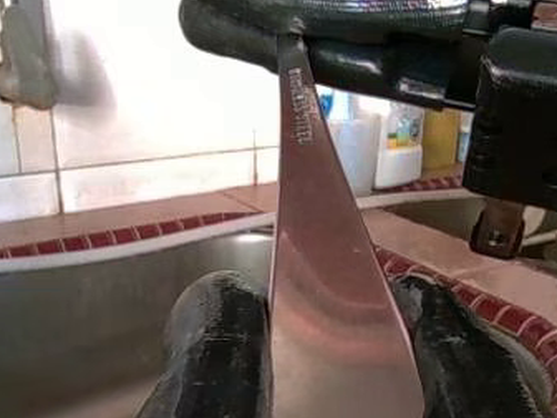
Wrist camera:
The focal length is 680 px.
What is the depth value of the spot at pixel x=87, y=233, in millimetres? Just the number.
519
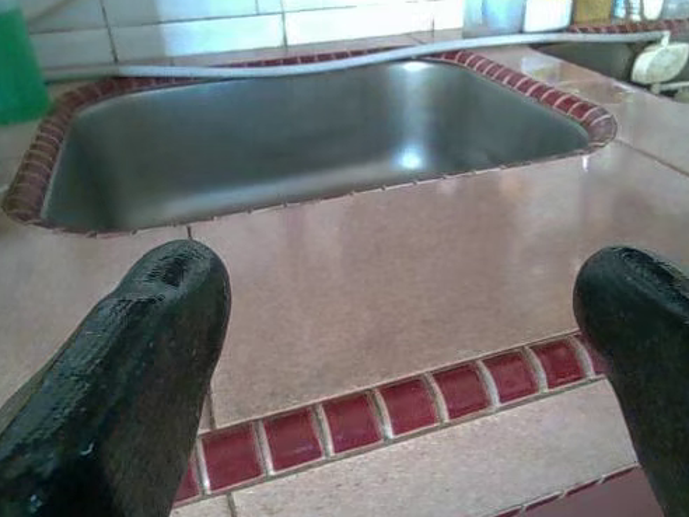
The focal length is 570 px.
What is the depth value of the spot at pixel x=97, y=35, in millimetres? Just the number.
594
